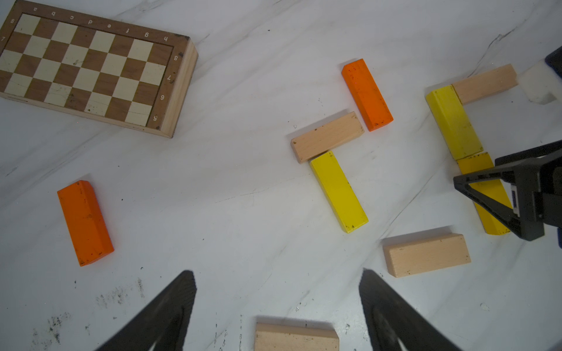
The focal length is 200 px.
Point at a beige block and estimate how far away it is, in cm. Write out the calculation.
Location: (276, 338)
Endpoints: (255, 337), (337, 337)
Apparent size = 337 - 255 = 82 px
Physical size ~ 8.7 cm
Depth = focal length * physical size / apparent size = 200 * 8.7 / 82 = 21.2 cm
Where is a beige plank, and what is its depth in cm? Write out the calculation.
Location: (426, 255)
Endpoints: (386, 262), (466, 246)
Apparent size = sqrt((466 - 386)**2 + (262 - 246)**2) = 82 px
Physical size ~ 9.1 cm
Depth = focal length * physical size / apparent size = 200 * 9.1 / 82 = 22.2 cm
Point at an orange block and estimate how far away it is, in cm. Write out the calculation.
Location: (77, 196)
Endpoints: (71, 184), (97, 259)
Apparent size = sqrt((97 - 71)**2 + (259 - 184)**2) = 79 px
Physical size ~ 8.8 cm
Depth = focal length * physical size / apparent size = 200 * 8.8 / 79 = 22.3 cm
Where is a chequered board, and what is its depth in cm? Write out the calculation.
Location: (69, 65)
Endpoints: (77, 110), (98, 17)
Apparent size = sqrt((98 - 77)**2 + (110 - 17)**2) = 95 px
Physical size ~ 12.0 cm
Depth = focal length * physical size / apparent size = 200 * 12.0 / 95 = 25.3 cm
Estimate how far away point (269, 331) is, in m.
0.21
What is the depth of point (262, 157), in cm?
25.4
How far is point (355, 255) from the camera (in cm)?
23.4
